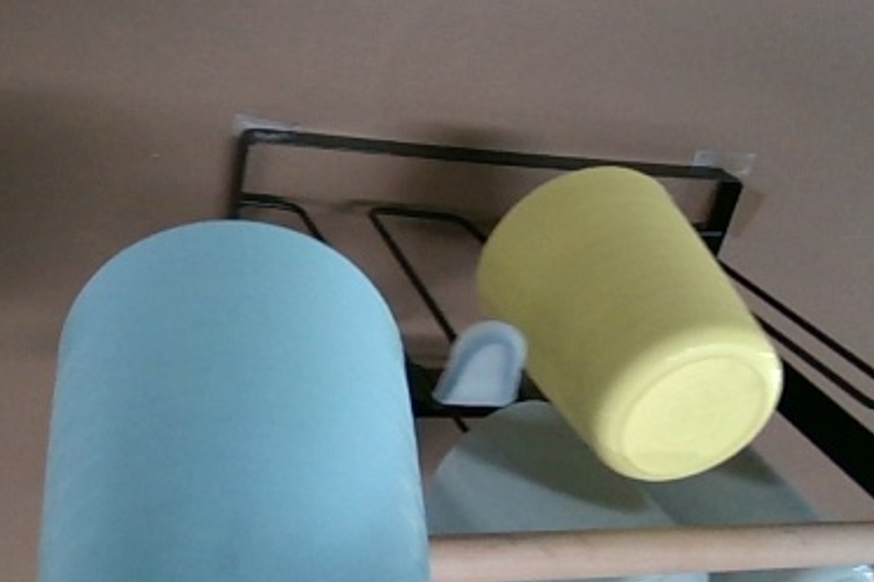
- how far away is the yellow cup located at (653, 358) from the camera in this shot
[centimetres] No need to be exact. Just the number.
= 24
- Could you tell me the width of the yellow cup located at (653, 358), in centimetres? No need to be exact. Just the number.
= 6
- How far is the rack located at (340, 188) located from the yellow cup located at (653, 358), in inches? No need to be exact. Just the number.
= 7
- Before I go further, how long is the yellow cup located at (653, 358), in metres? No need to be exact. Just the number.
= 0.10
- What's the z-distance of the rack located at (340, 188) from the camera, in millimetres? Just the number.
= 377
